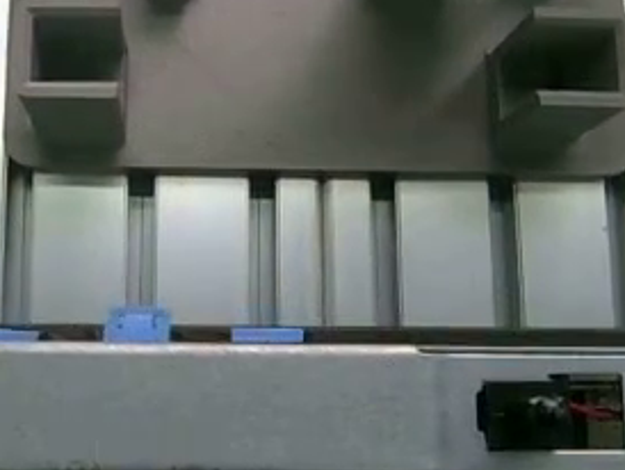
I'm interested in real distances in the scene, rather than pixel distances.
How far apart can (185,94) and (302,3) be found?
0.168ft

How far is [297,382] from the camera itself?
11.8 centimetres

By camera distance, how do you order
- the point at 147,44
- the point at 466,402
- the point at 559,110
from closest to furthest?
the point at 466,402
the point at 559,110
the point at 147,44

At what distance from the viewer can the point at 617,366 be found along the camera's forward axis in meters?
0.126

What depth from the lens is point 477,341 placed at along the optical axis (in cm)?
27.9

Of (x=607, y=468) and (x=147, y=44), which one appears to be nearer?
(x=607, y=468)

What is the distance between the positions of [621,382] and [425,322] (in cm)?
17.3

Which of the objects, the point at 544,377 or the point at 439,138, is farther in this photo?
the point at 439,138

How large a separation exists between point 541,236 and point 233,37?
122mm

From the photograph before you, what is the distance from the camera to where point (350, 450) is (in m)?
0.117

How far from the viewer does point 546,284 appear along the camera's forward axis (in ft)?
1.011

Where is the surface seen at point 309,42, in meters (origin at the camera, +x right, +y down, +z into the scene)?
(-0.002, -0.065, 0.307)

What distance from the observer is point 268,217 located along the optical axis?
0.988ft

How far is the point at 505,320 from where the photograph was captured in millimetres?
304

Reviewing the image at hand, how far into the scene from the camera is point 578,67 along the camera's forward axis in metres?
0.292

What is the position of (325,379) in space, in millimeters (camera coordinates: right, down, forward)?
(1, 19, 118)

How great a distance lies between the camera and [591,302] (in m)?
0.309

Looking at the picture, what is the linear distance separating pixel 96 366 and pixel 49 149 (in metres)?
0.189

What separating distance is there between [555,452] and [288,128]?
0.193 m

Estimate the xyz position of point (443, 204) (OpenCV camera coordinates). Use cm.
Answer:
(4.3, -1.0, 30.8)

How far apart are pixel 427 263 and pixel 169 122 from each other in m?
0.097

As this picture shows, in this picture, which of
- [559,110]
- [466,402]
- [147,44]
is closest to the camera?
[466,402]
